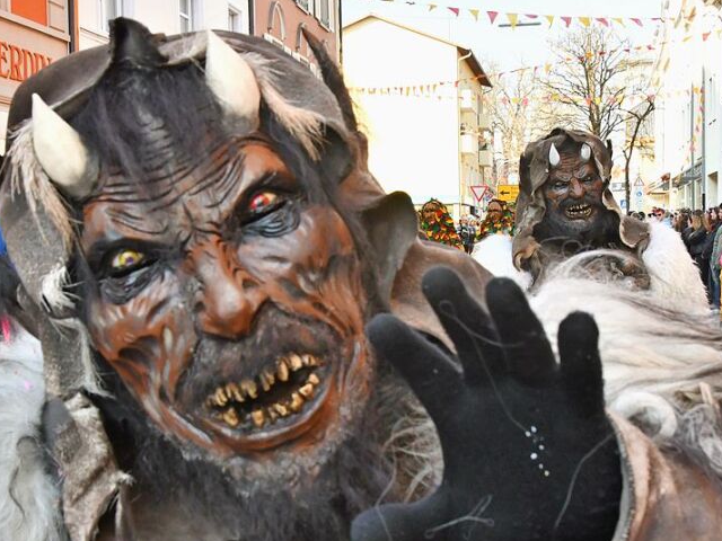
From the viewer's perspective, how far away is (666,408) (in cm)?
139

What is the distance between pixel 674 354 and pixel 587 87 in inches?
1229

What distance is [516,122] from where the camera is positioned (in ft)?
138

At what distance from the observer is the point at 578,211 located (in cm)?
562

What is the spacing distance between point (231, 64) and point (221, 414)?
50cm

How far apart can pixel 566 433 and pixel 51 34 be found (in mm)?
14563

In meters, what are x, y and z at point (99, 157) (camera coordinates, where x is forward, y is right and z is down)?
(1.52, -0.38, -0.16)

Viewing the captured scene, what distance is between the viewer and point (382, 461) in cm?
155

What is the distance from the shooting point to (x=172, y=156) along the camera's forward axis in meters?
1.49

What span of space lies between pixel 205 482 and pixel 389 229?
0.50 meters

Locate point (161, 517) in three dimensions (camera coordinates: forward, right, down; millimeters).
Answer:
(1600, -309, 384)

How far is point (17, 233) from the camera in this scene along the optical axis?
159 cm

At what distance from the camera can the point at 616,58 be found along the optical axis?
32.4 meters

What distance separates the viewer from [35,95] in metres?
1.55

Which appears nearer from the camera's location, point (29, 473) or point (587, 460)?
point (587, 460)

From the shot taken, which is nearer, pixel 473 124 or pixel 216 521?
pixel 216 521

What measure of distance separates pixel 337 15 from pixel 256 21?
9808mm

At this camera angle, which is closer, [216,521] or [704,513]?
[704,513]

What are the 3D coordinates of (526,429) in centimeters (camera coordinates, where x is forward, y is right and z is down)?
(118, 19, 18)

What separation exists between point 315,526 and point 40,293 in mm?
533

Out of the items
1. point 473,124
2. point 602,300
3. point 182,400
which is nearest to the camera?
point 182,400

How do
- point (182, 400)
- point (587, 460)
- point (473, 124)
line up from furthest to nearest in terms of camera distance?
point (473, 124), point (182, 400), point (587, 460)

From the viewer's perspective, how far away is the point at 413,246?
1.71 metres
